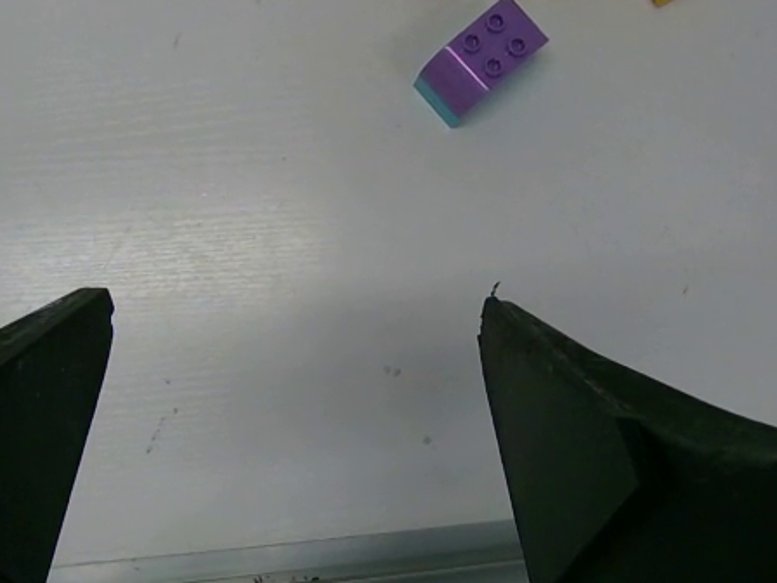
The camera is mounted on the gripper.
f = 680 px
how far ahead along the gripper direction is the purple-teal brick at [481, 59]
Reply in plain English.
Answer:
19.6 cm along the approach axis.
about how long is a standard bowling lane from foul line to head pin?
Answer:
60 feet, about 18 metres
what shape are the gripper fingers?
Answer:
they're wedge-like, narrowing to blunt tips at the top.
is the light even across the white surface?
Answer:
no, there's a bright glare patch on the left and a dim shadowy area around the middle.
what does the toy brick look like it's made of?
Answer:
shiny plastic
